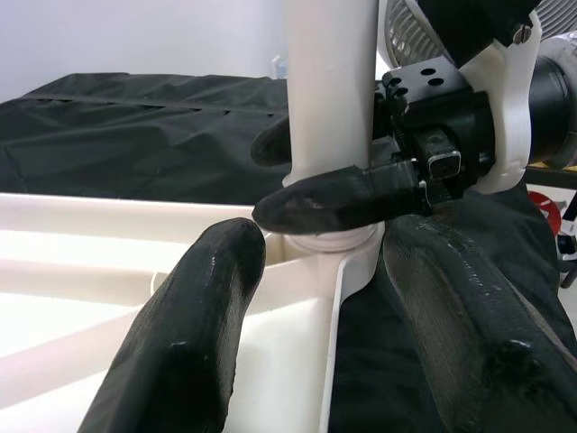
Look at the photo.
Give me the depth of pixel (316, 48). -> I'd estimate 14.4 centimetres.
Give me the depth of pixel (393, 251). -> I'd estimate 9.2 centimetres.
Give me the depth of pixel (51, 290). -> I'd estimate 20.5 centimetres.
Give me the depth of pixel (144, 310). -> I'd estimate 6.5 centimetres.
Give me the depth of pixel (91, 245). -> I'd estimate 22.1 centimetres.
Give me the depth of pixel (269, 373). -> I'd estimate 16.1 centimetres.
